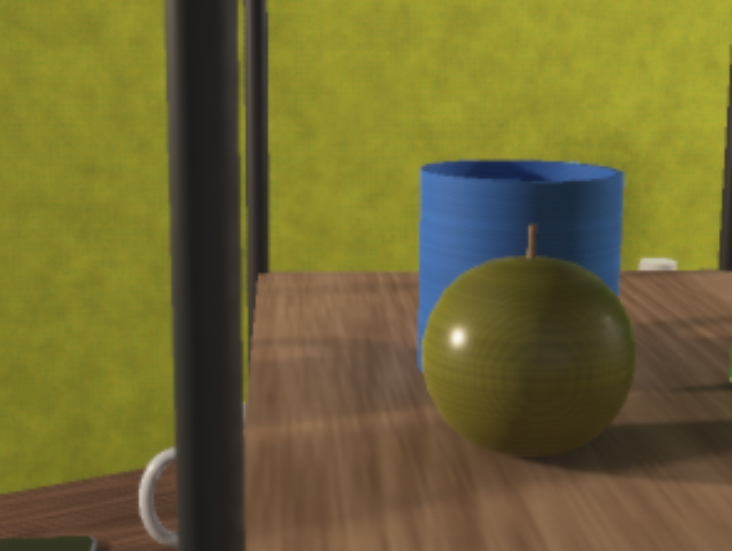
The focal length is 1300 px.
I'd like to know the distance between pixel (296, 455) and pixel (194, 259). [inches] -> 7.5 inches
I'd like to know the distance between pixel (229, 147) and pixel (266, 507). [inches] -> 6.4 inches
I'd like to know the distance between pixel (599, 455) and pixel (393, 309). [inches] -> 8.7 inches
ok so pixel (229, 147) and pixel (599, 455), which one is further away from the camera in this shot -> pixel (599, 455)
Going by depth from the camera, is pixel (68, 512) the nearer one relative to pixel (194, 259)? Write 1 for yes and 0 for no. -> 0
